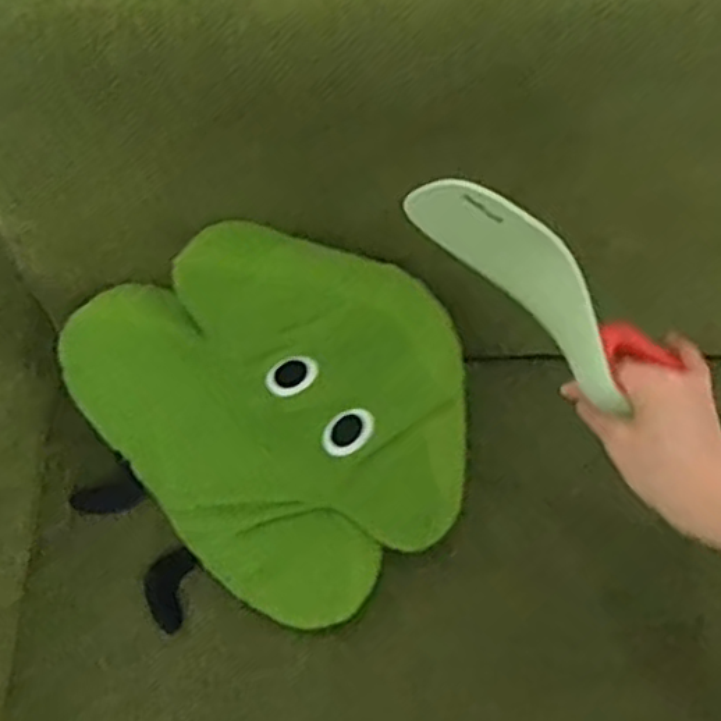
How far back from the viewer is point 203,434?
86.8cm

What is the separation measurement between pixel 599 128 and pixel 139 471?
1.856 feet

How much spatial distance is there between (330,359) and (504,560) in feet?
1.011

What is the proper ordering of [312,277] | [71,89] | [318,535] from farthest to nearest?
1. [318,535]
2. [312,277]
3. [71,89]

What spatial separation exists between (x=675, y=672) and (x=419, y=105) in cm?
61.3

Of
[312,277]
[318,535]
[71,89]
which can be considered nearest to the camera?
[71,89]

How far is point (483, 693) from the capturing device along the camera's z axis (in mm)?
924

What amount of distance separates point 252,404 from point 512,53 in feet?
1.328

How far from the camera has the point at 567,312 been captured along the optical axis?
58.2 cm

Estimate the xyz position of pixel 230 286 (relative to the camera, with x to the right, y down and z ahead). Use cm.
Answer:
(-12.3, -7.0, 80.3)

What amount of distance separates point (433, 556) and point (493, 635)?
0.099 meters

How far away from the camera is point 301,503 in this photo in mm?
880

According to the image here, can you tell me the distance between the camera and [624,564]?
93.5cm

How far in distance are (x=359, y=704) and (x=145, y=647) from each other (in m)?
0.229

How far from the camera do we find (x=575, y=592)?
94.1 cm

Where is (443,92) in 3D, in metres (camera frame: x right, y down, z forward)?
(0.067, -0.218, 0.692)

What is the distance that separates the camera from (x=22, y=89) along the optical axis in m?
0.713

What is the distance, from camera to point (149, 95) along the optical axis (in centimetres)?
71.4

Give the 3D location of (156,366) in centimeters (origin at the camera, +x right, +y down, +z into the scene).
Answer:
(-20.4, 0.6, 85.2)

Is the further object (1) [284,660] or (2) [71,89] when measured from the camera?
(1) [284,660]

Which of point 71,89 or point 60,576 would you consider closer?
point 71,89

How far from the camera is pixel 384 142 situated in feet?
2.454
